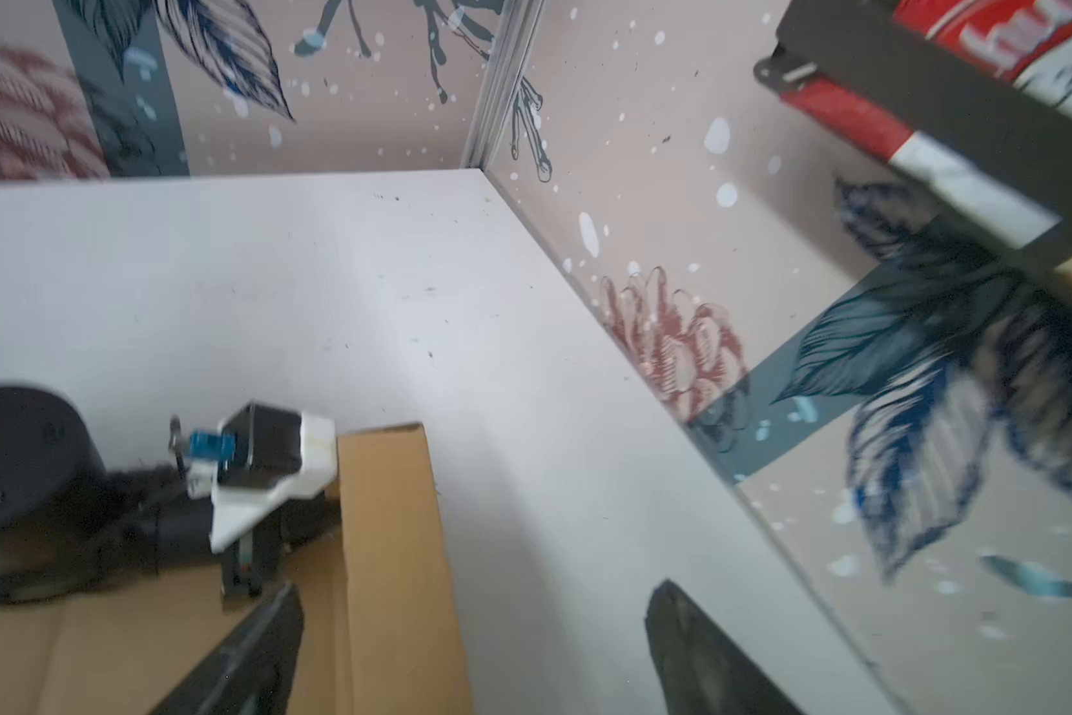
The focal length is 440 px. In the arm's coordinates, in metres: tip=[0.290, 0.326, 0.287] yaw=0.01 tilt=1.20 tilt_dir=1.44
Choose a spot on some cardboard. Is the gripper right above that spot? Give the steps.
Cardboard: pixel (50, 677)
Going straight down, the gripper lands at: (384, 672)
Gap right in the picture: about -0.169 m
Gap up in the picture: about 0.009 m
Picture right, in the arm's axes = (cos(yaw), sin(yaw)) = (cos(0.01), sin(0.01)) = (1.000, 0.010)
Picture up, in the arm's axes = (-sin(yaw), cos(yaw)) = (-0.010, 1.000)
Move = gap right * picture right + gap up * picture up = -0.169 * (1.000, 0.010) + 0.009 * (-0.010, 1.000) = (-0.169, 0.007) m
Goal = tip + move = (0.290, 0.326) + (-0.169, 0.007) = (0.121, 0.333) m
Length of the move = sqrt((-0.169)^2 + 0.007^2) = 0.169 m
Lined up (within 0.02 m)? 0.169 >= 0.02, so no
